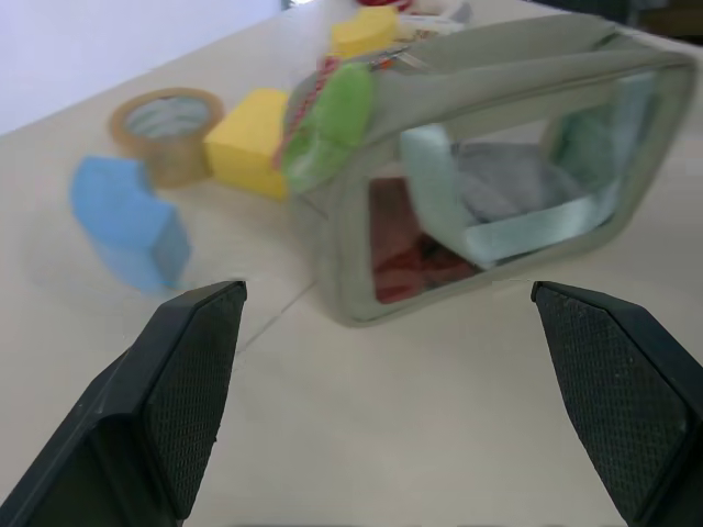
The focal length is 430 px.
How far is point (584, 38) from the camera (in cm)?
27.0
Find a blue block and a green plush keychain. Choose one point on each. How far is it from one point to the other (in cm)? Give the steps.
Blue block: pixel (135, 231), depth ≈ 30.7 cm
Green plush keychain: pixel (333, 129), depth ≈ 20.3 cm
Offset in the image plane ≈ 15.1 cm
Depth offset = 30.7 - 20.3 = 10.4 cm
Distance = √(offset in the image plane² + depth offset²) = √(15.1² + 10.4²) = 18.3 cm
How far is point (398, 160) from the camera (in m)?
0.229
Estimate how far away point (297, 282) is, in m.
0.340
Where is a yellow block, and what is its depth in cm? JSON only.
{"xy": [243, 143], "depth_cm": 37.9}
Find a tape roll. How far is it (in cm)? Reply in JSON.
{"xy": [159, 126], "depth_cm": 42.4}
